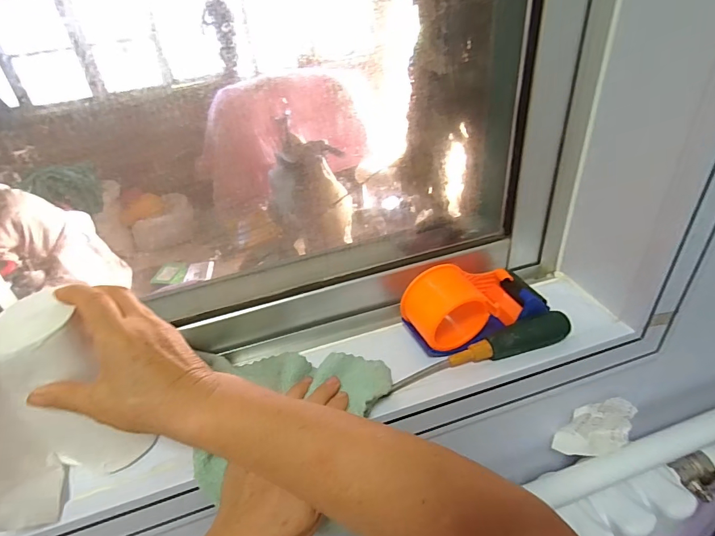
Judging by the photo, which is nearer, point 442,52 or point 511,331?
point 511,331

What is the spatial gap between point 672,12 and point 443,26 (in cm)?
31.1

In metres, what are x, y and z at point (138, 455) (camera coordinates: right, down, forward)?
(-0.201, 0.171, 0.365)

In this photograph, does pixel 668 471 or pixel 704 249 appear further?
pixel 668 471

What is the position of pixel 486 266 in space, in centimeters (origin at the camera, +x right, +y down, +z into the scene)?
(16.0, -0.3, 52.1)

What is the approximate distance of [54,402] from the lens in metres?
0.277

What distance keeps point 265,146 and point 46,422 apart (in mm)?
2579

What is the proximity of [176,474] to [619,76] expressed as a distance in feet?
1.811

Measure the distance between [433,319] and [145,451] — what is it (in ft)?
0.980

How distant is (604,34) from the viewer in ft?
1.261

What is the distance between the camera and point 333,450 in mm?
261

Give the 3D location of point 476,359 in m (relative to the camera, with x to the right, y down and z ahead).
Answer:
(0.118, 0.092, 0.417)

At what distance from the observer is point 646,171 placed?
0.395 meters

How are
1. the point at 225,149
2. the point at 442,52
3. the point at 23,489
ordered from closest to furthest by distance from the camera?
the point at 23,489, the point at 442,52, the point at 225,149

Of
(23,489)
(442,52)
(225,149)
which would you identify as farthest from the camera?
(225,149)

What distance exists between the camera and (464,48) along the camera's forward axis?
635 millimetres

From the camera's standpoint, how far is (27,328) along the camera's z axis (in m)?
0.289

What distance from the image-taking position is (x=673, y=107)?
0.355m

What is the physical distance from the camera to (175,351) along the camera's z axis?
0.963 feet

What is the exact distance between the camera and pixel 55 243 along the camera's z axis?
146.5 cm

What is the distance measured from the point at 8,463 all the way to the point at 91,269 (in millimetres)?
1520

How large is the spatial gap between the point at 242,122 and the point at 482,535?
2702 mm
